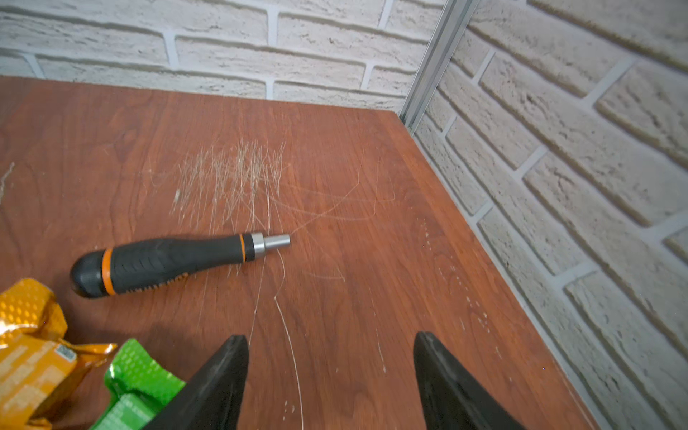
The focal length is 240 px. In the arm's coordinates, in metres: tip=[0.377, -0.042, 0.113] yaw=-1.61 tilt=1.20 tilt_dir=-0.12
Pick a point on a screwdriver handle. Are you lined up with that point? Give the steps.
Screwdriver handle: at (167, 261)
Going straight down, the gripper lands at: (306, 390)
Gap right in the picture ≈ -0.110 m
Gap up in the picture ≈ 0.065 m
Picture right, in the arm's axes = (cos(yaw), sin(yaw)) = (cos(-1.61), sin(-1.61)) = (-0.039, -0.999)
Picture up, in the arm's axes = (-sin(yaw), cos(yaw)) = (0.999, -0.039)
Move = gap right × picture right + gap up × picture up = -0.110 × (-0.039, -0.999) + 0.065 × (0.999, -0.039) = (0.069, 0.107) m
Target = tip + move = (0.377, -0.042) + (0.069, 0.107) = (0.446, 0.065) m
Length of the move = √(0.069² + 0.107²) = 0.127 m
Lined up (within 0.02 m)? 0.127 ≥ 0.02, so no
